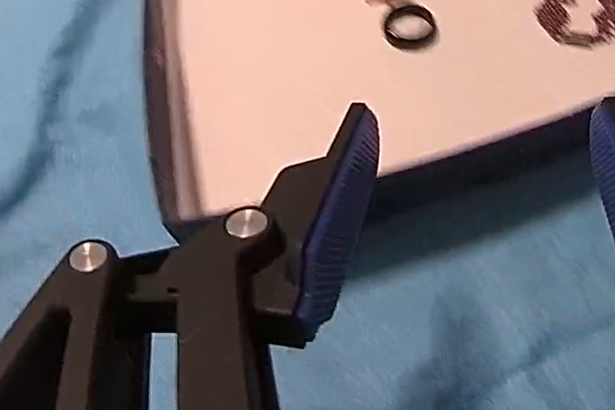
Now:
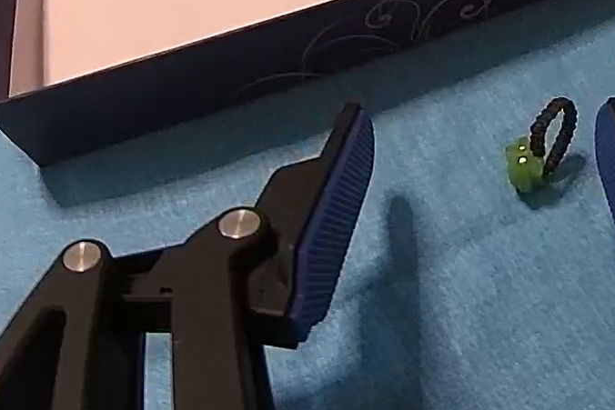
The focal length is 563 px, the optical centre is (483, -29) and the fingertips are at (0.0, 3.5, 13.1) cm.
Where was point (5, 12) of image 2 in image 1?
[163, 125]
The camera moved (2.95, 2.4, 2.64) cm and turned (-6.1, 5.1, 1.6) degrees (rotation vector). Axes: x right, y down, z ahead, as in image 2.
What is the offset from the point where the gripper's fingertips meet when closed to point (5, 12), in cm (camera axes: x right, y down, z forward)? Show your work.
In image 1: (163, 125)
Lens distortion: too large to triangulate
Depth by eye ≈ 12.4 cm
Right of the camera ≈ -14.6 cm
Down from the camera ≈ 1.2 cm
Offset = (right, down, depth) − fingertips = (-14.6, 1.2, 12.4) − (0.0, 3.5, 13.1) = (-14.6, -2.3, -0.7) cm
Would closing now pinch that exact spot? no
